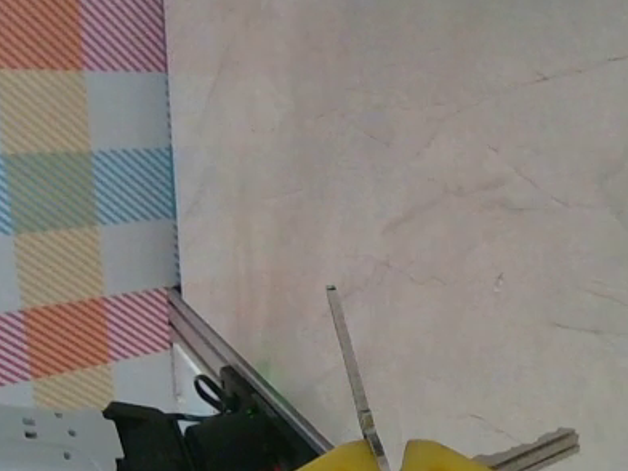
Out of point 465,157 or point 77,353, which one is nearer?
point 465,157

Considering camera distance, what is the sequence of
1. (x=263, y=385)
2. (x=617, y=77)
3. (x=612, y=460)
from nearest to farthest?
(x=617, y=77), (x=612, y=460), (x=263, y=385)

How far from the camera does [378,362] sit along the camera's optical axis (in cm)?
37.8

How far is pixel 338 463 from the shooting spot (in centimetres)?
8.3

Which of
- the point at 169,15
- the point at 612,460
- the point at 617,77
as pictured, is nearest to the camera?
the point at 617,77

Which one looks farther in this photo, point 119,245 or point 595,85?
point 119,245

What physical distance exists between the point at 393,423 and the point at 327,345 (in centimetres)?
8.3

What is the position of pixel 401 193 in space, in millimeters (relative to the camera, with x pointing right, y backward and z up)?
(47, -336, 23)

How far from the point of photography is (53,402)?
781 mm

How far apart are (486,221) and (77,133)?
57.0 cm

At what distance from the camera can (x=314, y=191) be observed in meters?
0.42

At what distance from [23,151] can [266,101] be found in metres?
0.36

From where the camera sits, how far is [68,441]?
43.8 cm

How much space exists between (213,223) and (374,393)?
289 mm

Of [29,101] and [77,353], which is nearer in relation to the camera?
[29,101]

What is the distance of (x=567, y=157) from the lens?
234mm

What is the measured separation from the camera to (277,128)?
466mm

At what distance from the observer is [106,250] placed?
77.0 cm

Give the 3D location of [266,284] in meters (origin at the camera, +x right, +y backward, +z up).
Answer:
(-0.037, -0.521, -0.040)

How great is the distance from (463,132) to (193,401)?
1.897ft

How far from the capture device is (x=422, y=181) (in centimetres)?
31.8

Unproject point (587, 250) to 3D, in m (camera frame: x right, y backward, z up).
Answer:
(0.104, -0.231, -0.006)

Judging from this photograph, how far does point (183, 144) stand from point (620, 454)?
549 mm
